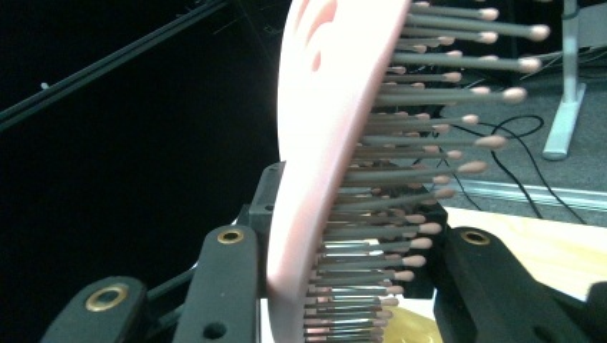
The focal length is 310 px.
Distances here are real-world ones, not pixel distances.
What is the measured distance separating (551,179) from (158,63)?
140.2cm

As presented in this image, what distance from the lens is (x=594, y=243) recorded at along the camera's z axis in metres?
0.31

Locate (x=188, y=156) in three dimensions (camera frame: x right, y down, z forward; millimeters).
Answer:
(-415, -53, 1126)

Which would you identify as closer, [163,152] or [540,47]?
[163,152]

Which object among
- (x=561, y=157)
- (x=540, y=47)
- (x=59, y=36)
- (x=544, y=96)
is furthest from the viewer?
(x=544, y=96)

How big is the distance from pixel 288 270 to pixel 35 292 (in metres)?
1.17

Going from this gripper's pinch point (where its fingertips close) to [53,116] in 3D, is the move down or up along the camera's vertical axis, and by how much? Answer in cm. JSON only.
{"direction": "up", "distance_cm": 16.2}

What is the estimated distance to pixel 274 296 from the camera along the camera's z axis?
0.217 ft

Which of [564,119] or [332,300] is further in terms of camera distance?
[564,119]

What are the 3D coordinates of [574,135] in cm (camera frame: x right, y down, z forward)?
(104.3, -13.9, 118.5)

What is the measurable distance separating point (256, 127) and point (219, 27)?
1.307 feet

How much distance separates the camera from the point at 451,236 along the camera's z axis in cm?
7.5

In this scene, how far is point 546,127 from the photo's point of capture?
1283 millimetres

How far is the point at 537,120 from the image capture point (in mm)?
1336

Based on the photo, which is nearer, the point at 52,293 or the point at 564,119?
the point at 52,293

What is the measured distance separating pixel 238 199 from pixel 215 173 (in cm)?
15.3

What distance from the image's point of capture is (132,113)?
3.270 ft

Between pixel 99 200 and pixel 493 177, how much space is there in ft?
4.59

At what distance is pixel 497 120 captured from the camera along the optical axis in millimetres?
1458

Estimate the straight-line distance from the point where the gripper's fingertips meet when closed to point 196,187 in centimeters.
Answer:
112.6

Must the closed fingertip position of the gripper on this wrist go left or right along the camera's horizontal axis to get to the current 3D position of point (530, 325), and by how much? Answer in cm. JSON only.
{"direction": "right", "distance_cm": 2.8}

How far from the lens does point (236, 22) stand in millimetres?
1179

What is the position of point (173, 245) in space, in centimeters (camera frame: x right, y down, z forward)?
(-47.0, 27.0, 113.1)

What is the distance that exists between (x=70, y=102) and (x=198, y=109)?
374mm

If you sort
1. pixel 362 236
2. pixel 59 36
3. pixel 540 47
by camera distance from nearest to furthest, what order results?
1. pixel 362 236
2. pixel 59 36
3. pixel 540 47

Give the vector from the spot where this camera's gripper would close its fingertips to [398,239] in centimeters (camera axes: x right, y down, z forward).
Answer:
(1.4, 1.0, -3.7)

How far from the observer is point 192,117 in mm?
1118
